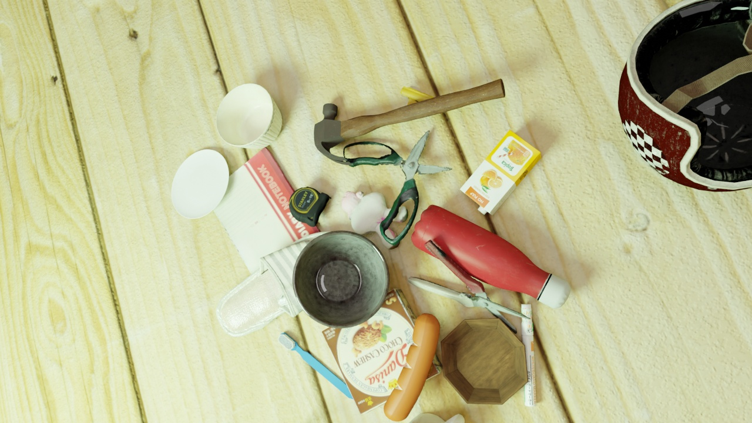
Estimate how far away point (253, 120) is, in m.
0.928
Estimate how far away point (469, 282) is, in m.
0.804
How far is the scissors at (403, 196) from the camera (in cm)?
87.1
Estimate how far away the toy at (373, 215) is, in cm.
88.4
